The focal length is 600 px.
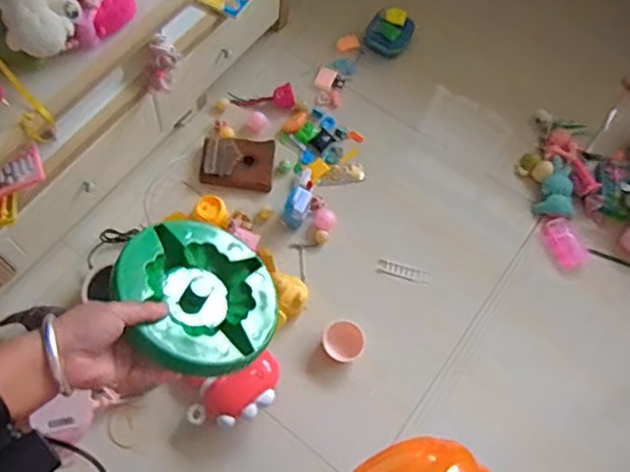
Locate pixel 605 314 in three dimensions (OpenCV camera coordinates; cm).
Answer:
(63.5, 17.1, 147.5)

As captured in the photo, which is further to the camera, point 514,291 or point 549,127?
point 549,127

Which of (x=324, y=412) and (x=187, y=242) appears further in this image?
(x=324, y=412)

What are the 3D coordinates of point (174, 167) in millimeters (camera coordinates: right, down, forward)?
(-362, -175, 1479)

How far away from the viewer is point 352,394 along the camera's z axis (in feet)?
4.538

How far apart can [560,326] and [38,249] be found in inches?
47.46

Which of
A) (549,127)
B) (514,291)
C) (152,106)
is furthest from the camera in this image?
(549,127)

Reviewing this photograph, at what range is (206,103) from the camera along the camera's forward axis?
5.210 ft

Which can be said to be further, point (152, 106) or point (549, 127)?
point (549, 127)

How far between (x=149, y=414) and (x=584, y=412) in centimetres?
92.7

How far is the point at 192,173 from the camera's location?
1.494 metres

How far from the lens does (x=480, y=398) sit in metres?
1.400

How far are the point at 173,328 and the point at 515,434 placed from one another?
1.072 metres

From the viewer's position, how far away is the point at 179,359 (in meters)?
0.516

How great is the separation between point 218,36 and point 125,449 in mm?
958

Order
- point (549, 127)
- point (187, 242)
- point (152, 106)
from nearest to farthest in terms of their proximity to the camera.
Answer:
1. point (187, 242)
2. point (152, 106)
3. point (549, 127)

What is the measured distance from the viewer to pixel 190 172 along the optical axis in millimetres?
1495

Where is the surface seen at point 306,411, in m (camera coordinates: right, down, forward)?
(-0.030, 0.384, 1.369)

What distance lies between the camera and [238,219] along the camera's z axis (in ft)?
4.735

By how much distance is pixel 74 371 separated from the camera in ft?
1.499

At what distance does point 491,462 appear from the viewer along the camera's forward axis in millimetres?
1360

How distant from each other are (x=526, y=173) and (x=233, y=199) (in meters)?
0.745

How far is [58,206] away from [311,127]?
0.676 meters
